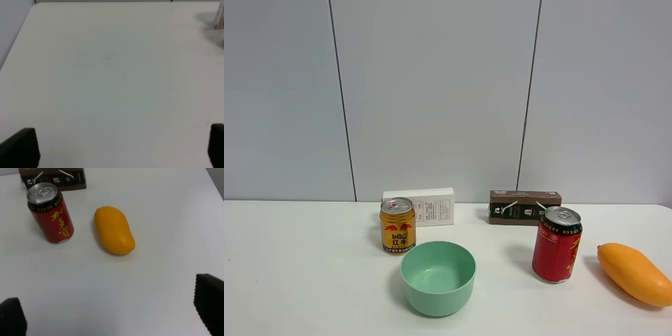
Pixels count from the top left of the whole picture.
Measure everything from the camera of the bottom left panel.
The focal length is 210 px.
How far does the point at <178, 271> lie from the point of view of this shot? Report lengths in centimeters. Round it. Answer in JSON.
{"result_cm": 40}
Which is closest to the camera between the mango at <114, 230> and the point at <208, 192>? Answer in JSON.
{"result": "mango at <114, 230>"}
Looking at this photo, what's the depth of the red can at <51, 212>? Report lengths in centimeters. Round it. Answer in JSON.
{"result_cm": 38}
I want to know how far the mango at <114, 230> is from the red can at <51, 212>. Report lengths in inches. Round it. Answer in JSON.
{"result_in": 5}
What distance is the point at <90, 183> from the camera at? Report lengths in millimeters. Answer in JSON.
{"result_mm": 580}
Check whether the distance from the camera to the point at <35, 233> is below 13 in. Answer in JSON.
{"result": false}
